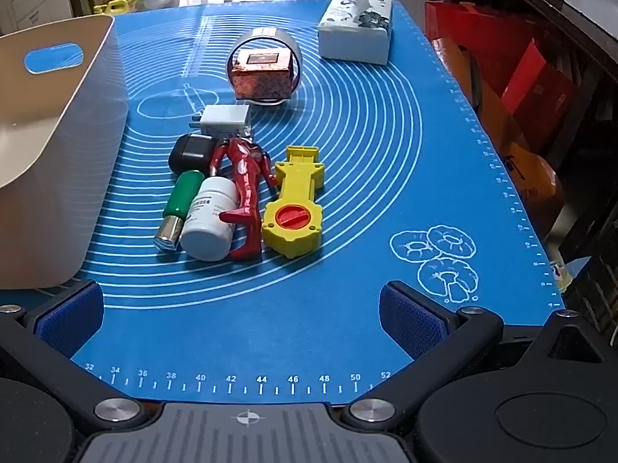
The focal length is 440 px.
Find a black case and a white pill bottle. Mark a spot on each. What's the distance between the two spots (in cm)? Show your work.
Black case: pixel (192, 152), depth ≈ 39.8 cm
White pill bottle: pixel (210, 222), depth ≈ 31.5 cm
Gap across the image ≈ 6.2 cm
Depth gap = 39.8 − 31.5 = 8.3 cm
Distance = √(gap across the image² + depth gap²) = √(6.2² + 8.3²) = 10.4 cm
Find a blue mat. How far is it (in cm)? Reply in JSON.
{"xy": [366, 184], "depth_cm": 38.0}
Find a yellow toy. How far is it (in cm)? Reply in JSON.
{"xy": [294, 213], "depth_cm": 33.2}
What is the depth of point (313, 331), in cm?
28.0
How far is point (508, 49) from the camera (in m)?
0.994
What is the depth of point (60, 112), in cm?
51.2
